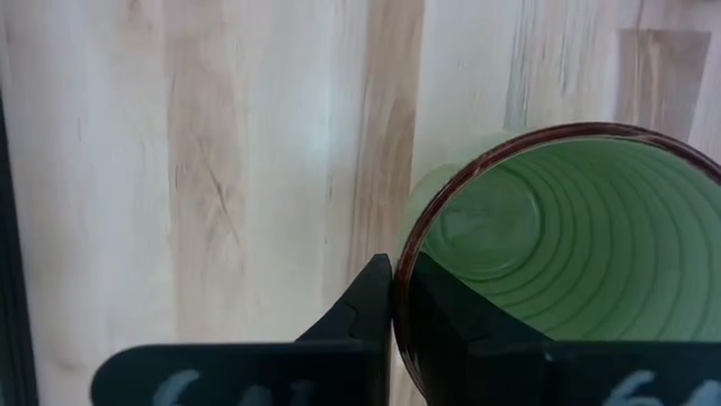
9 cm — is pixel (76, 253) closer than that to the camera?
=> no
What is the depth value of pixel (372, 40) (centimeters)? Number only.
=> 18.0
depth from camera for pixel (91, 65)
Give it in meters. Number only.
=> 0.193
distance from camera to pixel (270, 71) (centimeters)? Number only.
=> 18.6
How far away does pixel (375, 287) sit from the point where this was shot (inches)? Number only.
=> 3.2
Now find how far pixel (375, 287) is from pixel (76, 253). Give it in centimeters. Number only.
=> 21.8
